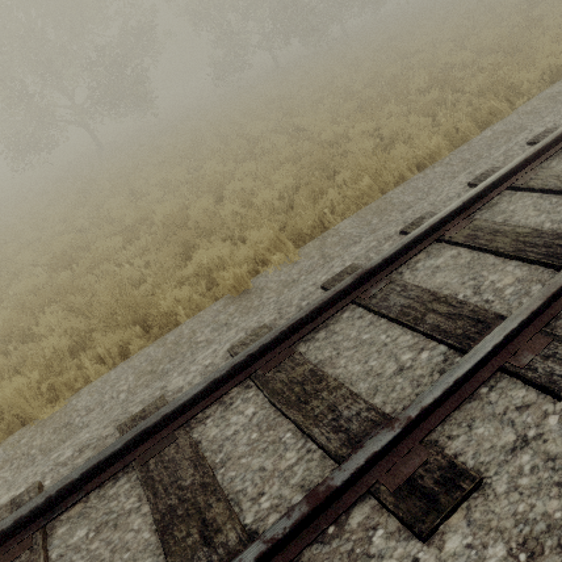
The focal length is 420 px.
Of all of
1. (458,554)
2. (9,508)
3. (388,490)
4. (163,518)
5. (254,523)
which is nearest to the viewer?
(458,554)

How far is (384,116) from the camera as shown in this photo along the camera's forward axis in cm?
1095

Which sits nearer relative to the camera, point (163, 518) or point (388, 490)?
point (388, 490)

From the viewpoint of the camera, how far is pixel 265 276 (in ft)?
18.7

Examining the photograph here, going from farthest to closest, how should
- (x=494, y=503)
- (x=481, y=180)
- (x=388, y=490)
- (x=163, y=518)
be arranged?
(x=481, y=180)
(x=163, y=518)
(x=388, y=490)
(x=494, y=503)

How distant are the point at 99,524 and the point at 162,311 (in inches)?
128

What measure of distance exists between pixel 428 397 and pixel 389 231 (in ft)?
9.41

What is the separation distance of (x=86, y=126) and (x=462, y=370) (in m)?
32.9

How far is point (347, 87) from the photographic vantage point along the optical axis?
15916mm

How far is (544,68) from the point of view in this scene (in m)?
9.24

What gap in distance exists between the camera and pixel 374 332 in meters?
3.70

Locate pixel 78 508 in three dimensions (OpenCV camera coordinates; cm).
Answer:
(-158, 177, 319)

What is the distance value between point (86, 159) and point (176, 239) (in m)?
24.8

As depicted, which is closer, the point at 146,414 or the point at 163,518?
the point at 163,518

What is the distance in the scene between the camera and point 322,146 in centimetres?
1133

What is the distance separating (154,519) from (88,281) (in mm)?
6866

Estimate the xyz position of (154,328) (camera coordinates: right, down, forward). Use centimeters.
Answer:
(-181, 69, 596)

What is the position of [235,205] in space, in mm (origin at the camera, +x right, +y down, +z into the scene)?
(-942, -1552, 8772)

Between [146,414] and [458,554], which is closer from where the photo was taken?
[458,554]

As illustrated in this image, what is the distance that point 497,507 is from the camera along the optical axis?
7.19 feet

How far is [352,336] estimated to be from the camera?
12.4 feet

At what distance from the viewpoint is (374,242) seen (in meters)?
5.07
